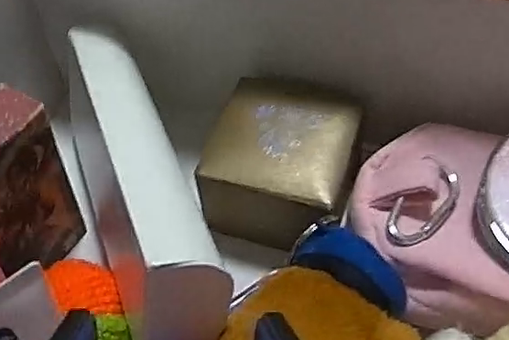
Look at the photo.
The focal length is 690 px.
> Which side border of the image, left or right, has less space between it and the orange-rimmed white cardboard box @ (x=426, y=38)? Format: JSON
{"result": "right"}
> If only the left half of the picture were kept, would the part of the orange-rimmed white cardboard box @ (x=426, y=38) be cropped out? Format: JSON
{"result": "yes"}
